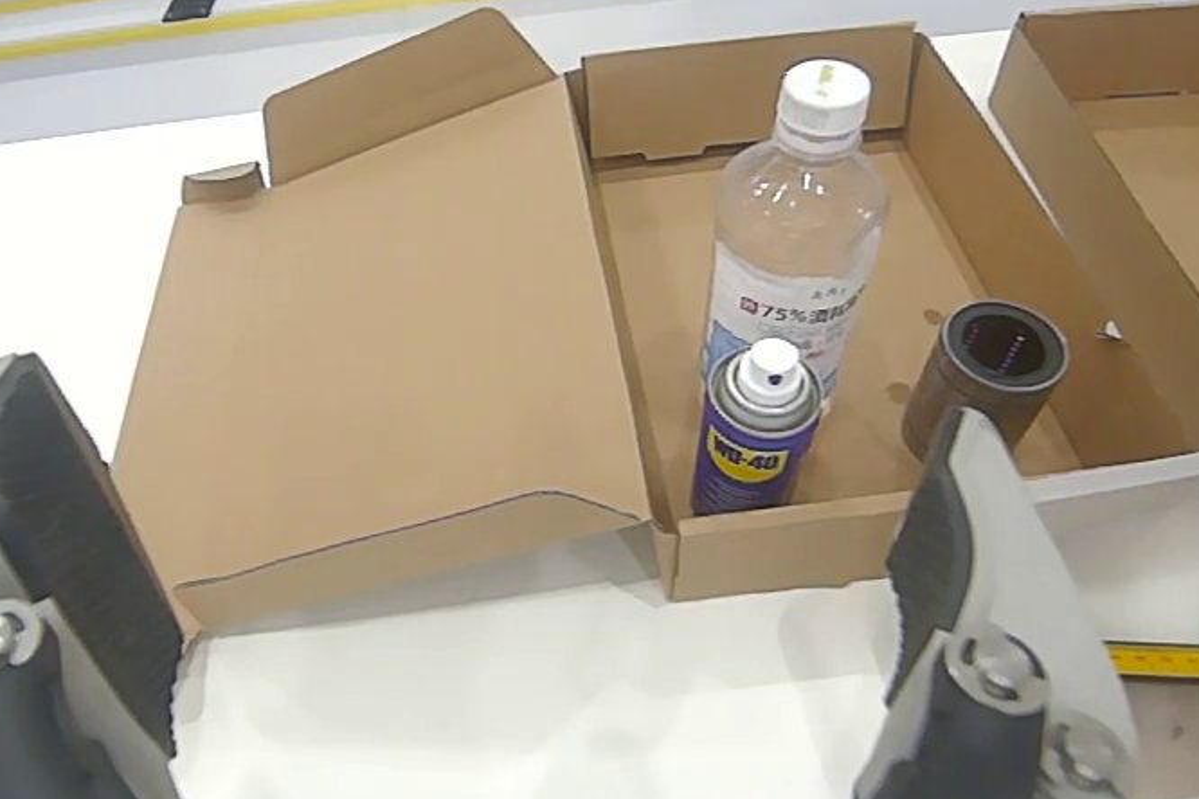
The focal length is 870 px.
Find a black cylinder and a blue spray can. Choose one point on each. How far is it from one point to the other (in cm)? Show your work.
Black cylinder: at (989, 382), depth ≈ 34.8 cm
Blue spray can: at (751, 438), depth ≈ 32.3 cm
Gap across the image ≈ 10.7 cm
Depth gap = 34.8 - 32.3 = 2.5 cm
Total distance = √(gap across the image² + depth gap²) = √(10.7² + 2.5²) = 11.0 cm
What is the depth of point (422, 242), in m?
0.474
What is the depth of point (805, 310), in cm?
34.1
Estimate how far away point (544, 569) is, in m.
0.393
